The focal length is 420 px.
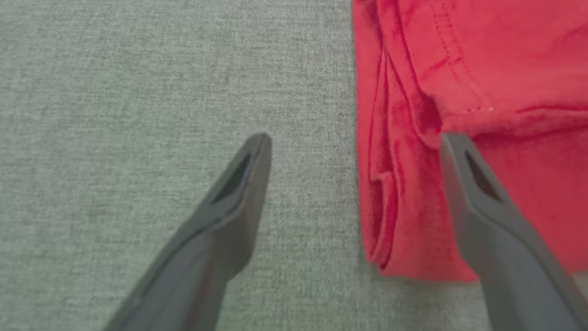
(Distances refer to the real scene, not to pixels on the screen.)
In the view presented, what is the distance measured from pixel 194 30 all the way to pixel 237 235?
4.13 inches

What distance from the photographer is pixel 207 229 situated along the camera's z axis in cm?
8.2

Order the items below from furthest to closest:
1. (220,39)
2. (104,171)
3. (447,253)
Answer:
1. (220,39)
2. (104,171)
3. (447,253)

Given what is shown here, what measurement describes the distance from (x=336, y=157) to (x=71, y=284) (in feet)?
0.27

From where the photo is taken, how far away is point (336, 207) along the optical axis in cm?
12.8

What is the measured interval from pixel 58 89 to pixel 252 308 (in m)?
0.10

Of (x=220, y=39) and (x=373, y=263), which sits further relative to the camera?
(x=220, y=39)

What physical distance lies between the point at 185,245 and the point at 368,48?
10.7 cm

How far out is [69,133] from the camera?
0.14 meters

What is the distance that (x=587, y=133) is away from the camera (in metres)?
0.13

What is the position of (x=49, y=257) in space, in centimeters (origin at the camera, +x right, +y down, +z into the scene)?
(-6.7, 2.5, 12.7)

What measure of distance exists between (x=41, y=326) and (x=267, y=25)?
0.395 ft

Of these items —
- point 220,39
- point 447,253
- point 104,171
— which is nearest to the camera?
point 447,253

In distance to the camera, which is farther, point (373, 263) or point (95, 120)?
point (95, 120)

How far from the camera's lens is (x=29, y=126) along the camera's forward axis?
14.6 centimetres

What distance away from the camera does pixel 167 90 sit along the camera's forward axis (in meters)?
0.15

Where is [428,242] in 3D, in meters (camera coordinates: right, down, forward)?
(0.039, 0.022, 0.118)

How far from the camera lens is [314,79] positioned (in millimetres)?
152

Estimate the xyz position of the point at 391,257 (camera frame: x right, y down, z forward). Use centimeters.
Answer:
(2.7, 2.6, 11.7)

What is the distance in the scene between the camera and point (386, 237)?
120mm

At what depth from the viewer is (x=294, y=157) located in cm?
13.7

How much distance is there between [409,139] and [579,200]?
57mm

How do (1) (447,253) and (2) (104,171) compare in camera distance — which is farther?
(2) (104,171)
